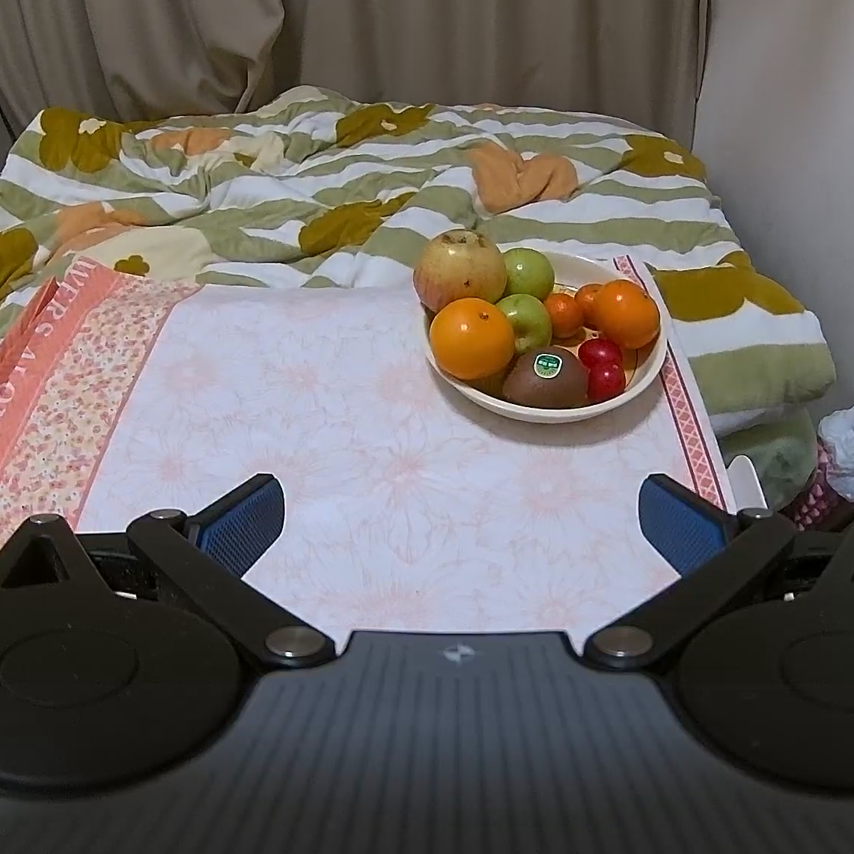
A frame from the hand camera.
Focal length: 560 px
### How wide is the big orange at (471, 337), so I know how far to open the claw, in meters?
about 0.057 meters

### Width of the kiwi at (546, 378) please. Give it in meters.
about 0.057 meters

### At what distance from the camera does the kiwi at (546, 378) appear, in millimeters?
about 386 millimeters

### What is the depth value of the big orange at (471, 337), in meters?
about 0.382 meters

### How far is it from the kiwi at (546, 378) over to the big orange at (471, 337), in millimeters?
about 59 millimeters

